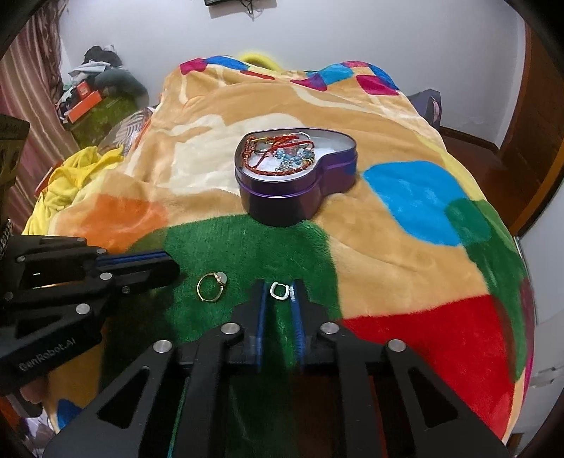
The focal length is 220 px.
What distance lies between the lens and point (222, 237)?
0.147 m

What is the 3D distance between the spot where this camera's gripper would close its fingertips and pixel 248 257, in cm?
2.8

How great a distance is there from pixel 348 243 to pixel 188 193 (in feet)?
0.445

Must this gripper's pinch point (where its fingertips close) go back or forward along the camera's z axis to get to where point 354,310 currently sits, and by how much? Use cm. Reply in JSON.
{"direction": "back", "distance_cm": 2.9}

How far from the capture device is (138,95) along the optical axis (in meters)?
1.229

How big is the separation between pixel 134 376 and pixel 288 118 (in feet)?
0.906

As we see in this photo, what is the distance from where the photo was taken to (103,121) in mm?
1020

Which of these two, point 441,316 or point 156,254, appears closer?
point 441,316

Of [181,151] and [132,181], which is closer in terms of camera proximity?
[132,181]

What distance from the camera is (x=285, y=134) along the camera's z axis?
18.4 centimetres

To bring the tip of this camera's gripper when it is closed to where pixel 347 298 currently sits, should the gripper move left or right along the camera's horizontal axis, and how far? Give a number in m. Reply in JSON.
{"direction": "right", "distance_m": 0.036}

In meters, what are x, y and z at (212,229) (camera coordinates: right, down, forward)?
(-0.045, -0.003, 0.153)

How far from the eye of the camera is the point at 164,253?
0.416ft

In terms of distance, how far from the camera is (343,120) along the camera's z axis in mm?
234

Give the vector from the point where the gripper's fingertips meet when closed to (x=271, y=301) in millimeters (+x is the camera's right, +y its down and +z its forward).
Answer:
(-3, 0, -16)

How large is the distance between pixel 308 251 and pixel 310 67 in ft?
4.618

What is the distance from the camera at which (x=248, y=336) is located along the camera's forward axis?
0.075m

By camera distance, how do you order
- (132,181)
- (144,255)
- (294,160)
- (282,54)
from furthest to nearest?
(282,54), (132,181), (294,160), (144,255)

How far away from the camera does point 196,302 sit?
11.7 centimetres

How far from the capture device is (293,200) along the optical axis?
12.9 centimetres

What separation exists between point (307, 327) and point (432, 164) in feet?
0.659

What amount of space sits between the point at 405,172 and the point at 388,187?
3.4 cm

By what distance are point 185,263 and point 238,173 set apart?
0.072 meters

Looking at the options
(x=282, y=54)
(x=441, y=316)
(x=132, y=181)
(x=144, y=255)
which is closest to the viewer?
(x=441, y=316)

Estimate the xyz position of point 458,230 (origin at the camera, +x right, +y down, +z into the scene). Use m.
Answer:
(0.137, -0.002, 0.119)

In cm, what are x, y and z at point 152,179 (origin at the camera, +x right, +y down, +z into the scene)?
(-13.8, -6.1, 21.3)

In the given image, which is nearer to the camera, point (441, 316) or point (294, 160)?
point (441, 316)
